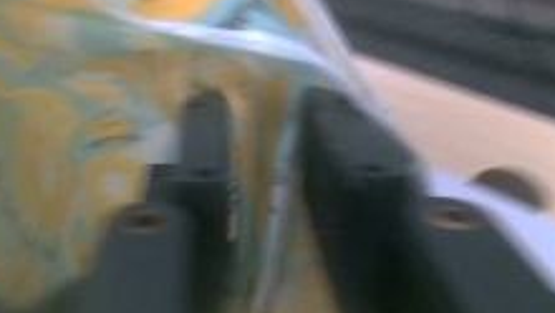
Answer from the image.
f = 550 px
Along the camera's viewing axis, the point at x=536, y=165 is 16.6 in out.
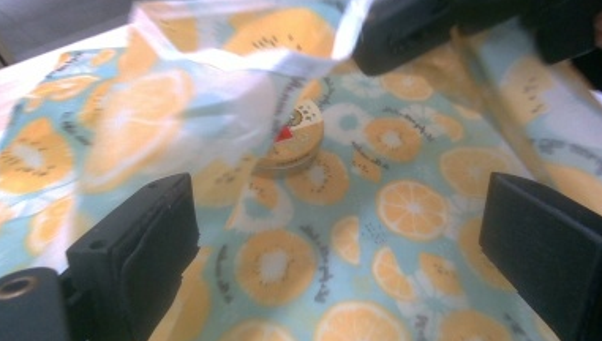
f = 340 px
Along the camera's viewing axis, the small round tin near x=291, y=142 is 10.1 in out.
